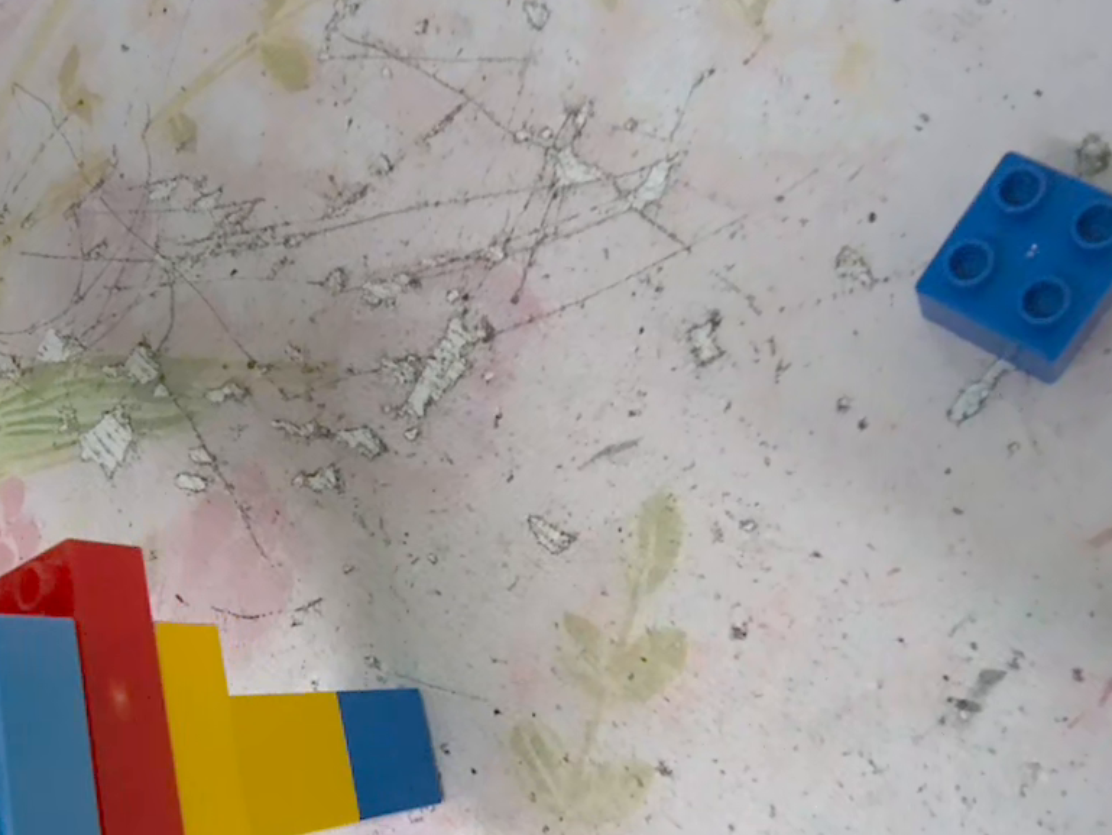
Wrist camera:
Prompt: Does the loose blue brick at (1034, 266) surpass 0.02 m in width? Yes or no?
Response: Yes.

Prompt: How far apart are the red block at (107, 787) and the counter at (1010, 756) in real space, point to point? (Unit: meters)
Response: 0.187 m.

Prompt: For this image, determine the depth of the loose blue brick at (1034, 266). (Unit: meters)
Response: 0.200 m.

